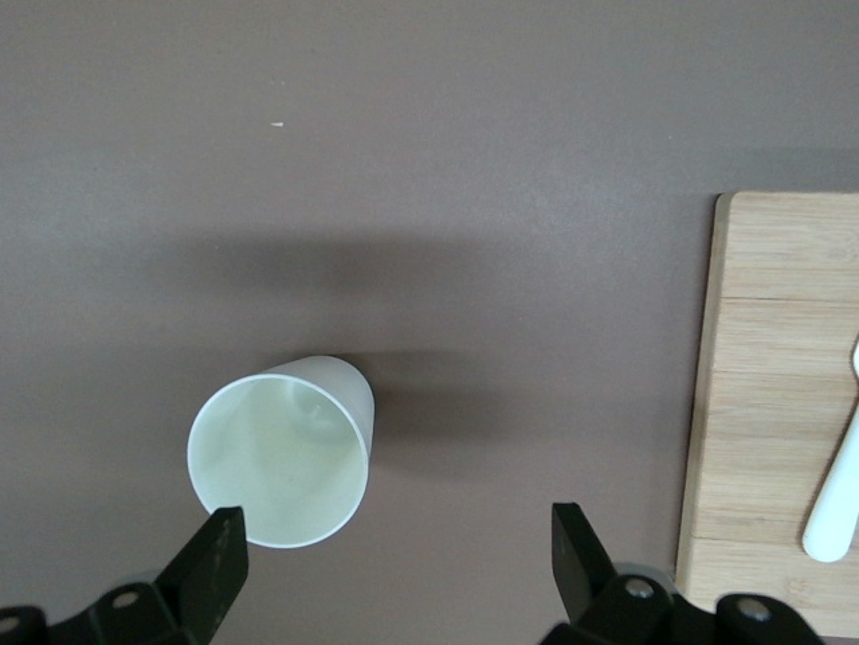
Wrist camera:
<question>The cutting board near (776, 389): nearer than 500 millimetres to the end effector's fingertips?</question>
<answer>Yes</answer>
<question>how far to the cup near (282, 437) from the fingertips
Roughly is fine. Spell it out.</question>
<answer>One hundred thirty-four millimetres</answer>
